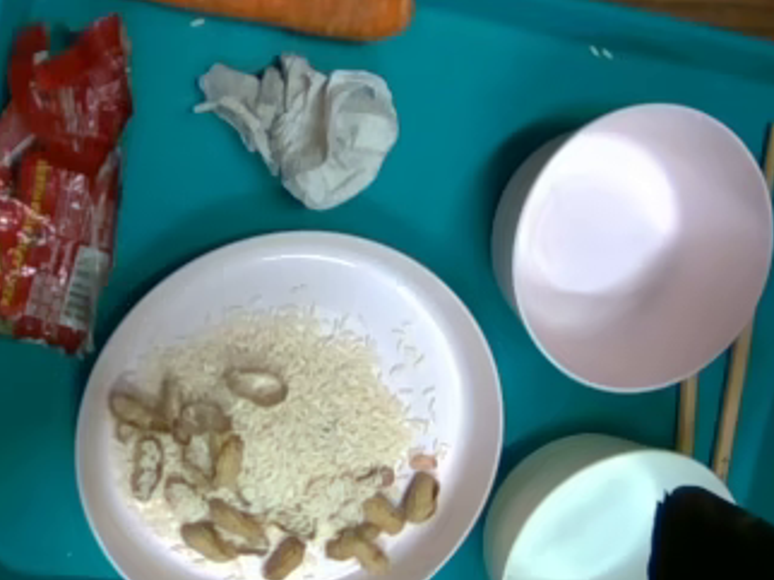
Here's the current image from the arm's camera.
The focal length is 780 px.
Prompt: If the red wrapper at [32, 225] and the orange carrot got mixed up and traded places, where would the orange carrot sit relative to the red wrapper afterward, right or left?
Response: left

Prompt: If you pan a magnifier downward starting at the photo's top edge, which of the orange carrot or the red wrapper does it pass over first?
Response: the orange carrot

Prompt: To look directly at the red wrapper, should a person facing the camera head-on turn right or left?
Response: right

